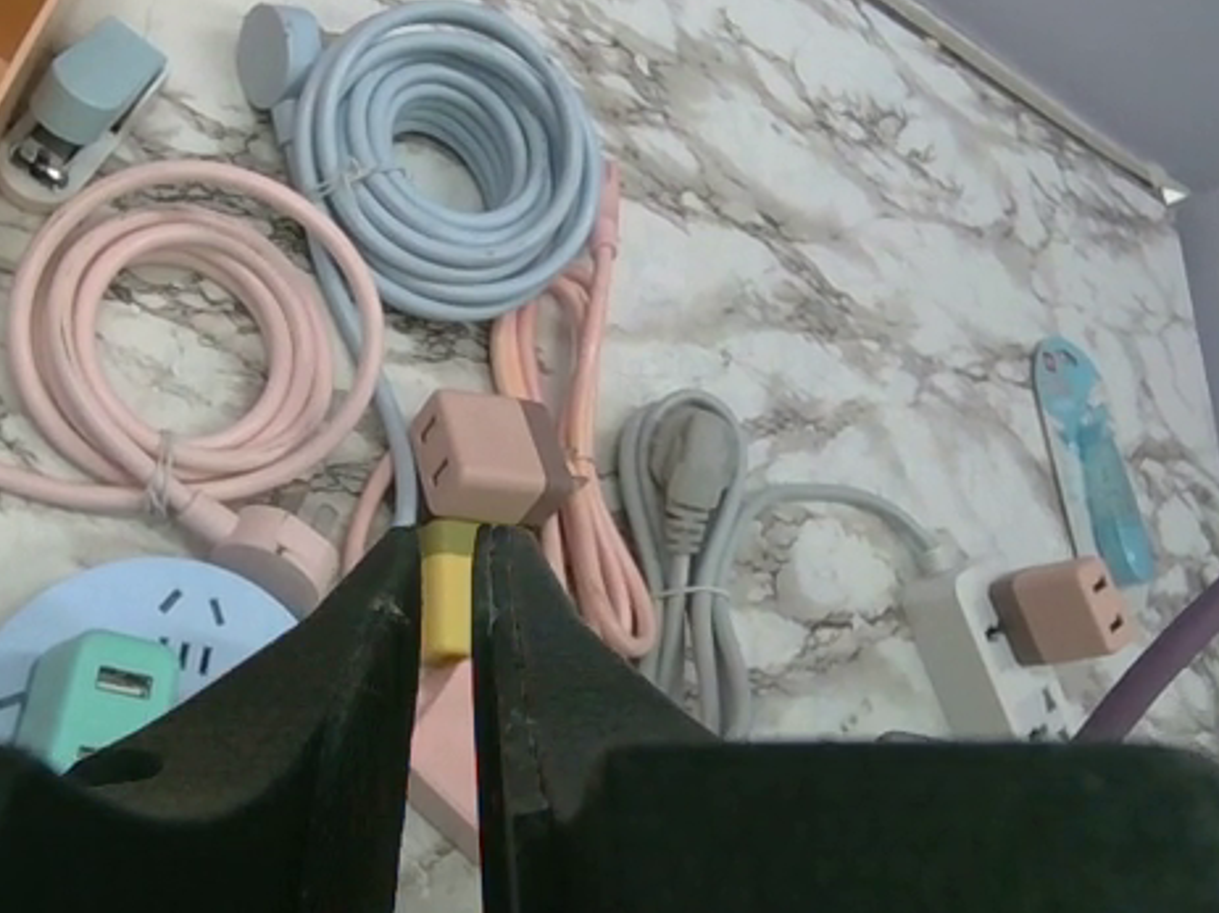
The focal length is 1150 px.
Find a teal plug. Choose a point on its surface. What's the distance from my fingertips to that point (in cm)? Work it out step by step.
Where the fingertips would meet: at (450, 551), depth ≈ 14.9 cm
Teal plug: at (103, 677), depth ≈ 25.8 cm
Ahead = object depth − fingertip depth = 25.8 − 14.9 = 10.9 cm
Right of the fingertips ≈ -8.4 cm
Down from the fingertips ≈ 4.2 cm
Total distance = √(ahead² + right² + down²) = √(10.9² + (-8.4)² + 4.2²) = 14.4 cm
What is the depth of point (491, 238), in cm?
40.7
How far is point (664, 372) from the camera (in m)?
0.494
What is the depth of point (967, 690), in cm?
51.7
